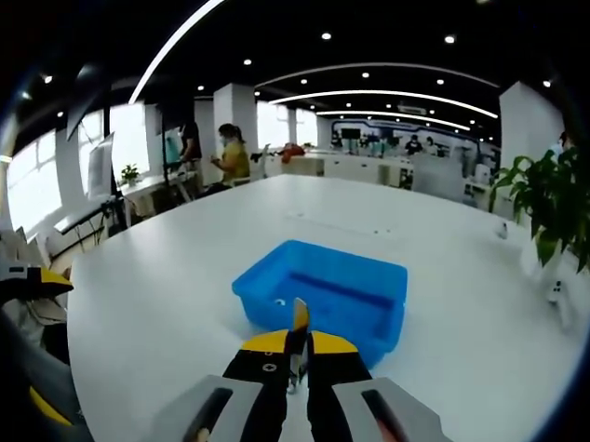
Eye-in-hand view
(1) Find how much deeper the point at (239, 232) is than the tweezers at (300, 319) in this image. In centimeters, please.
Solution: 35.3 cm
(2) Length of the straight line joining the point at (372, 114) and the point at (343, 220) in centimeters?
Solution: 561.5 cm
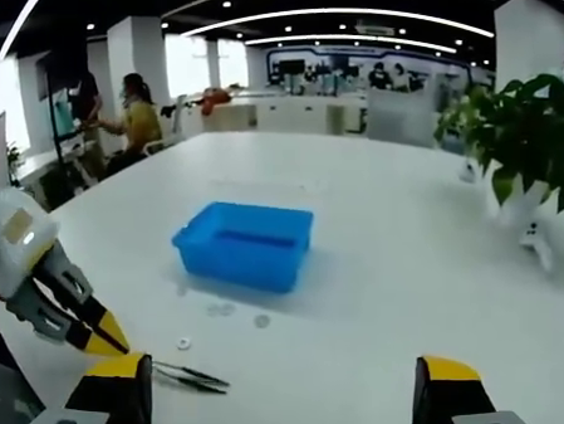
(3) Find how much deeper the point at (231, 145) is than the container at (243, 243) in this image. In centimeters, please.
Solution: 57.1 cm
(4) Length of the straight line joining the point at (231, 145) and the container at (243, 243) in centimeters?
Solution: 65.8 cm
